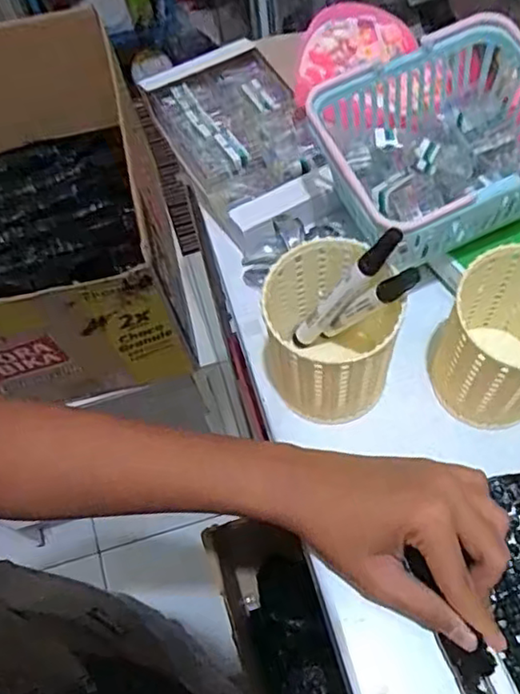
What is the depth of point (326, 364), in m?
0.379
